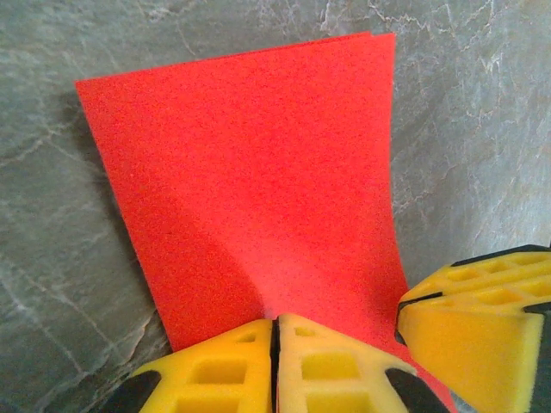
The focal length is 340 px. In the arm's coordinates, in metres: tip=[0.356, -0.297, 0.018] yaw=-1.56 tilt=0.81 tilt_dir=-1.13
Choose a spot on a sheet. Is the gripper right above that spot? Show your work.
Sheet: at (250, 171)
Where the gripper would land: (269, 329)
Error right in the image: about -0.007 m
Error up in the image: about 0.045 m
Image right, in the arm's axes = (cos(yaw), sin(yaw)) = (cos(-1.56), sin(-1.56)) = (0.011, -1.000)
Image up, in the arm's axes = (-sin(yaw), cos(yaw)) = (1.000, 0.011)
Move = error right * image right + error up * image up = -0.007 * (0.011, -1.000) + 0.045 * (1.000, 0.011) = (0.045, 0.007) m
New position = tip + move = (0.356, -0.297) + (0.045, 0.007) = (0.401, -0.290) m
Distance to move = sqrt(0.045^2 + 0.007^2) = 0.046 m
Lined up (within 0.02 m)? 0.046 >= 0.02, so no
